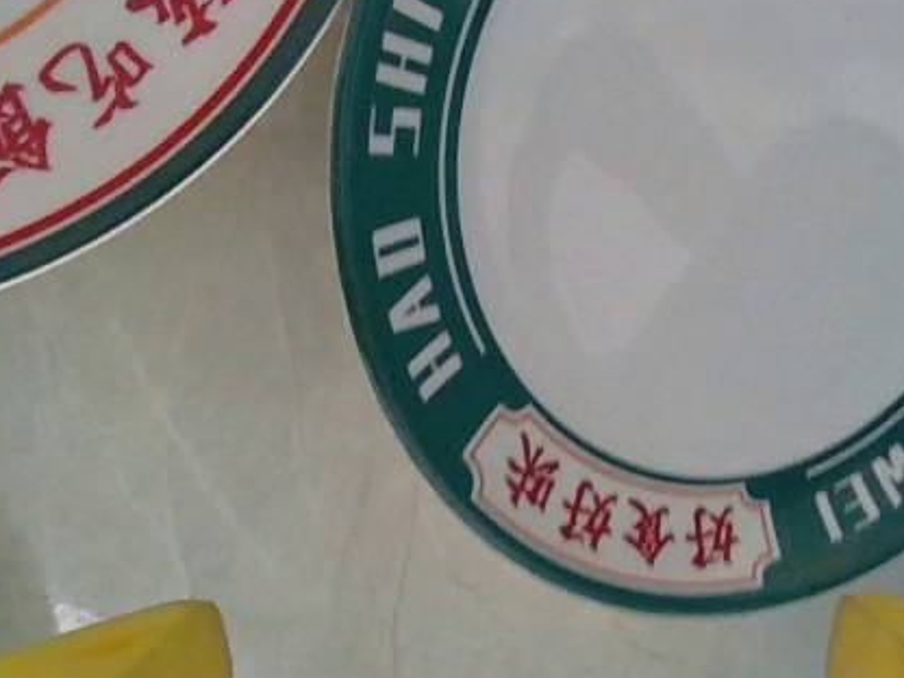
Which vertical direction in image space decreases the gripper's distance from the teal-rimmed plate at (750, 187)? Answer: up
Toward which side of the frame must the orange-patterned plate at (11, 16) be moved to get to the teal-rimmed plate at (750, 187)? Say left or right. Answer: right
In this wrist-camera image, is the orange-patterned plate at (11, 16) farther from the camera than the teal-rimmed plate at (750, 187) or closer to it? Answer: closer
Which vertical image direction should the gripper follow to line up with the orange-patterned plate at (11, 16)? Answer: up
